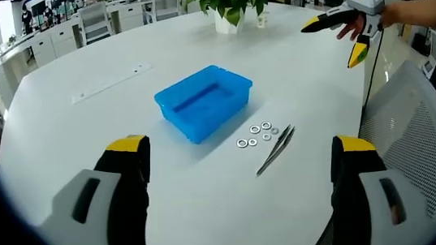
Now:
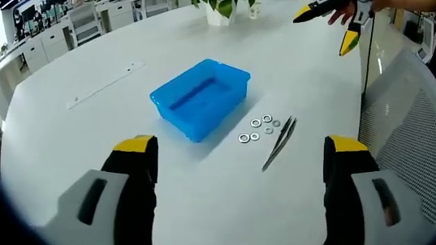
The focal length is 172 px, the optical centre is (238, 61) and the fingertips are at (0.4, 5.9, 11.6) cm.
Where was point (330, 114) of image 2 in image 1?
[330, 124]
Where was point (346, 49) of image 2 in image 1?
[354, 61]
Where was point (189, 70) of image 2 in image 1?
[194, 75]
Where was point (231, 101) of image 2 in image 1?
[233, 107]
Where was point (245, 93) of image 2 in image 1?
[247, 100]
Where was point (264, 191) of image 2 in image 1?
[258, 195]
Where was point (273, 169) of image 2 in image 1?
[269, 175]
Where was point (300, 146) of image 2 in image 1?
[298, 153]
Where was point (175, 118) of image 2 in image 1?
[178, 119]
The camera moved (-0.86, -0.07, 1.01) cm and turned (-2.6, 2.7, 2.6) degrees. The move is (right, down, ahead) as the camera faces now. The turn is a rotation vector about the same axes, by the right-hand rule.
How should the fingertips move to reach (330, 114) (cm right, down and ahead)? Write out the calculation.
Match in image 1: (330, 124)
Lens distortion: too large to triangulate
Estimated depth ≈ 29.6 cm
Right of the camera ≈ 18.4 cm
Down from the camera ≈ 10.7 cm
From the fingertips = (right, down, depth) − fingertips = (18.4, 10.7, 29.6) − (0.4, 5.9, 11.6) = (18.0, 4.8, 18.0) cm
Between the fingers? no
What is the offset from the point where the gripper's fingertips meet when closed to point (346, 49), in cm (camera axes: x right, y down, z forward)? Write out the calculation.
Match in image 1: (354, 61)
Lens distortion: too large to triangulate
Estimated depth ≈ 23.9 cm
Right of the camera ≈ 17.4 cm
Down from the camera ≈ -1.9 cm
From the fingertips = (right, down, depth) − fingertips = (17.4, -1.9, 23.9) − (0.4, 5.9, 11.6) = (17.0, -7.8, 12.3) cm
Between the fingers? no
